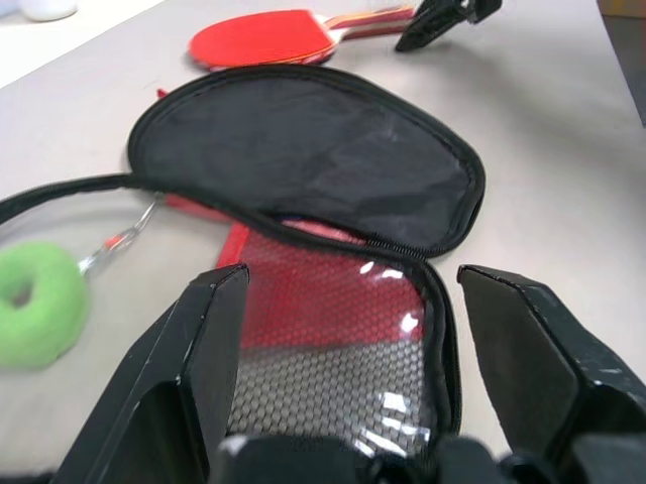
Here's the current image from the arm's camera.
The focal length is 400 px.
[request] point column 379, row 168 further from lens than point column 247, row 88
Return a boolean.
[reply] false
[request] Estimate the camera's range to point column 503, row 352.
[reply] 3.2 inches
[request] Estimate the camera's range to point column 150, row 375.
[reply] 2.4 inches
